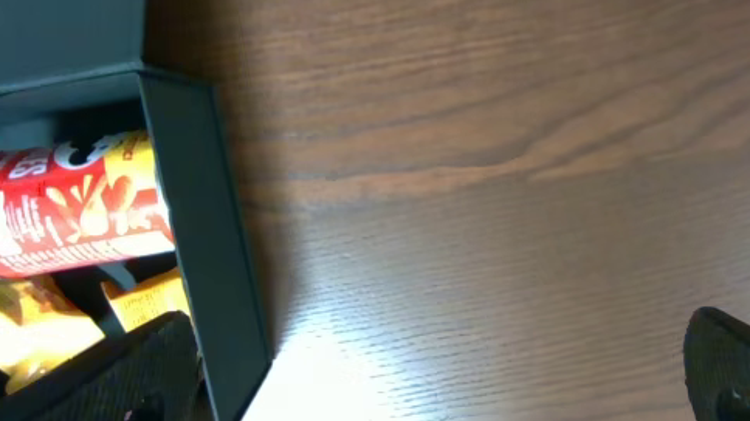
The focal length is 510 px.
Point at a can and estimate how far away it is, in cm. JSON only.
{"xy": [59, 208], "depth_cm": 21.4}
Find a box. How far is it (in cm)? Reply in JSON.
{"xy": [50, 81], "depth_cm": 20.9}
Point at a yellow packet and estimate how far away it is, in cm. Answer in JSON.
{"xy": [155, 297], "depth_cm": 25.2}
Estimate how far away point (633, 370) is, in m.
0.330
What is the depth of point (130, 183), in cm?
21.6
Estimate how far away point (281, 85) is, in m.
0.301
